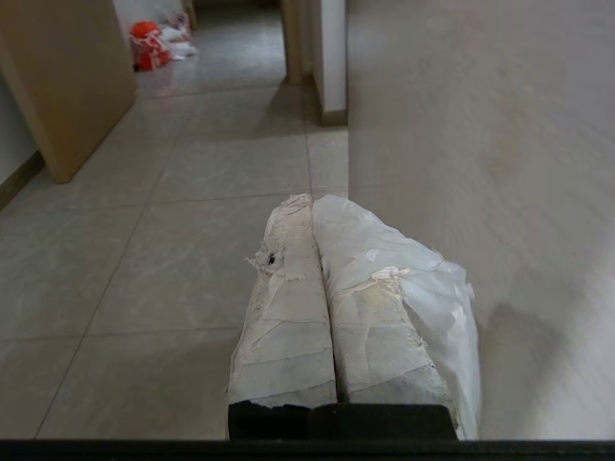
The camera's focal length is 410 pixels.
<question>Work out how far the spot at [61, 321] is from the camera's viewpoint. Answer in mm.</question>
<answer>Roughly 1065 millimeters from the viewpoint.</answer>
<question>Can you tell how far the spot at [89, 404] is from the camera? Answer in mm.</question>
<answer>Approximately 868 millimeters.</answer>
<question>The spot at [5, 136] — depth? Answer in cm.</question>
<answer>Estimated at 160.0 centimeters.</answer>
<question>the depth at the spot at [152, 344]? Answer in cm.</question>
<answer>Roughly 99.1 centimeters from the viewpoint.</answer>
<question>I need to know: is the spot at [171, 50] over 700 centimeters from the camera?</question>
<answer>nope</answer>
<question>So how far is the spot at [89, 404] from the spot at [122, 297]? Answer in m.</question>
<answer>The distance is about 0.326 meters.</answer>
